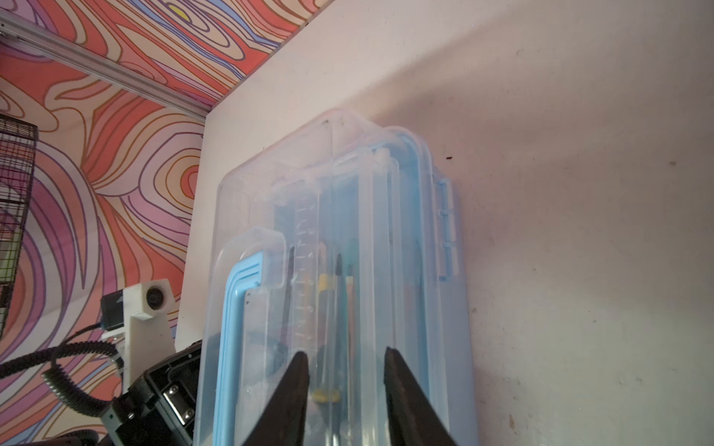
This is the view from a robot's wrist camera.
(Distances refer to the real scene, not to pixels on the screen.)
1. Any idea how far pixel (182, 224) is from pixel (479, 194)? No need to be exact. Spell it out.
seventy-three centimetres
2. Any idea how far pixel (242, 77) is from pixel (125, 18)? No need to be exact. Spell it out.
twenty-one centimetres
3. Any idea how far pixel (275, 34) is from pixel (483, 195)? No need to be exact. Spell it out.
forty-six centimetres
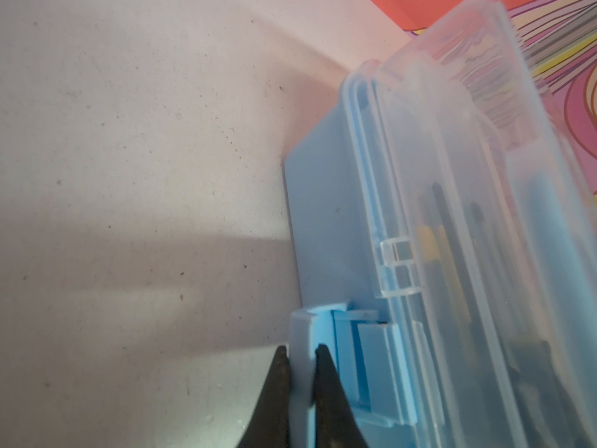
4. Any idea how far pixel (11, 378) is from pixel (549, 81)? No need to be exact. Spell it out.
eighty-five centimetres
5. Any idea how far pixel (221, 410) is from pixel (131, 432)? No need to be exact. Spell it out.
four centimetres
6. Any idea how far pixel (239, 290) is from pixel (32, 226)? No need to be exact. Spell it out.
nine centimetres
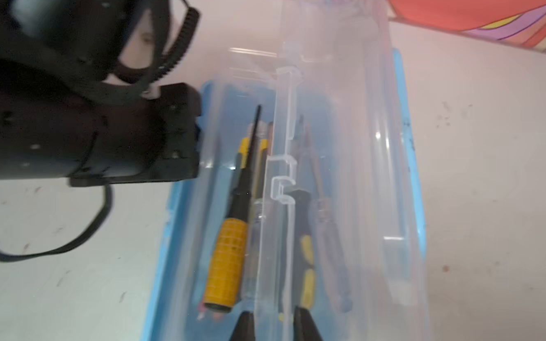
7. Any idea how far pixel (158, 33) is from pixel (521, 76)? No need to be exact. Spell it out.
fifty-seven centimetres
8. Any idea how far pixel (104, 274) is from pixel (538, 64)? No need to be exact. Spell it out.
seventy centimetres
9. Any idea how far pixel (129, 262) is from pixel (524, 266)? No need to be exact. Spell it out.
forty-five centimetres
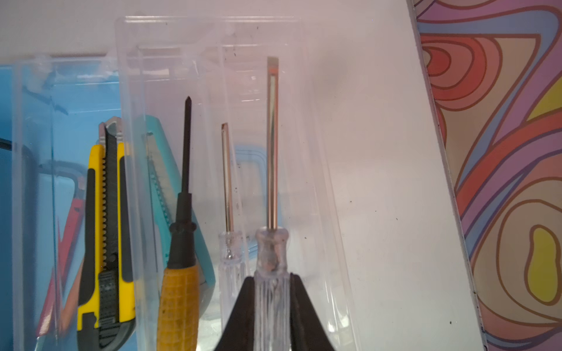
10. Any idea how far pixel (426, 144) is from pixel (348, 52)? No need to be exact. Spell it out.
eighteen centimetres
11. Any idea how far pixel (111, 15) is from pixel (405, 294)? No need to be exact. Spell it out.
fifty-three centimetres
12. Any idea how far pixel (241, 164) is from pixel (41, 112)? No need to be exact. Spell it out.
twenty-three centimetres
